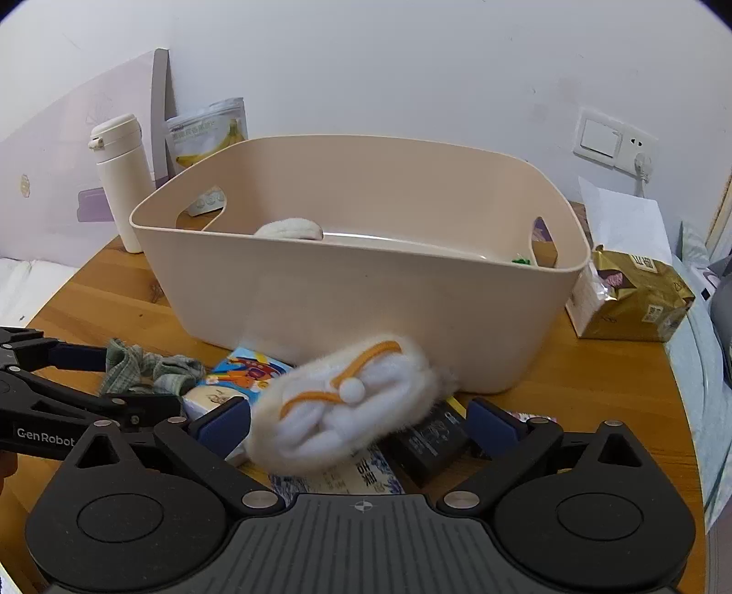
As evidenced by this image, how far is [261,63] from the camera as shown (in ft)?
1.519

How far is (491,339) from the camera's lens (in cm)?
17.3

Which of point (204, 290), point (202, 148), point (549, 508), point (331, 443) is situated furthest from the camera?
point (202, 148)

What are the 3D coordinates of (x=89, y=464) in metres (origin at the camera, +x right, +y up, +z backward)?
(-0.070, -0.036, -0.060)

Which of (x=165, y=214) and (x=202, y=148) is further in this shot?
(x=202, y=148)

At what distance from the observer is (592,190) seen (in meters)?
0.264

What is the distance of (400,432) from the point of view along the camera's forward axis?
0.176m

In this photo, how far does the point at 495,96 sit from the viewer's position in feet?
1.412

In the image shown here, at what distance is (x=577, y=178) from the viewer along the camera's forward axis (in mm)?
478

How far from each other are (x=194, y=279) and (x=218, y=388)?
67 mm

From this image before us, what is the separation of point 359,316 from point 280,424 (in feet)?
0.222

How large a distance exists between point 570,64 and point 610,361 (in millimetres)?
468

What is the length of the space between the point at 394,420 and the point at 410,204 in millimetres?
243

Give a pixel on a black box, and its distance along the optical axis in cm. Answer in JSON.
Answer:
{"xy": [430, 446], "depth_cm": 16.9}

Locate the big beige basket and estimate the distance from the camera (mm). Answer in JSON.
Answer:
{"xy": [366, 310], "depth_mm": 173}

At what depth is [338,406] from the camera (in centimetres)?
15.5

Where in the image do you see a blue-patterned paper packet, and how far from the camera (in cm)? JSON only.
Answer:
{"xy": [361, 475], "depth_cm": 16.6}

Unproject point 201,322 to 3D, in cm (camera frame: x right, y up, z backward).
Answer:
(-11.6, -0.1, -22.6)

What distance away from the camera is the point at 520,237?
27.9 centimetres

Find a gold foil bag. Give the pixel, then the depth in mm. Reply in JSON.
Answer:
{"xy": [635, 297], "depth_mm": 223}

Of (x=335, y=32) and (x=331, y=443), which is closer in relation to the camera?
(x=331, y=443)
